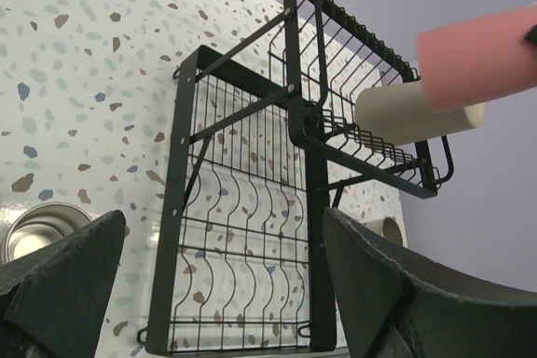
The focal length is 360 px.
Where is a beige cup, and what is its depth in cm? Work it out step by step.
Position in the image: (397, 113)
Edges: (415, 81), (423, 139)
Apparent size = √((423 - 415)² + (139 - 81)²) = 59 px
Physical size ≈ 7.1 cm
Distance from the camera = focal length · physical size / apparent size = 360 · 7.1 / 59 = 43.3 cm
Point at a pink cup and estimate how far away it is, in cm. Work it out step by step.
Position in the image: (479, 60)
Edges: (473, 20), (492, 99)
Apparent size = √((492 - 473)² + (99 - 20)²) = 81 px
Physical size ≈ 6.8 cm
Distance from the camera = focal length · physical size / apparent size = 360 · 6.8 / 81 = 30.2 cm
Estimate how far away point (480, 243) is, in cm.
80.1
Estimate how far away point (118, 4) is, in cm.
53.8
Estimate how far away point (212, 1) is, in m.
0.675
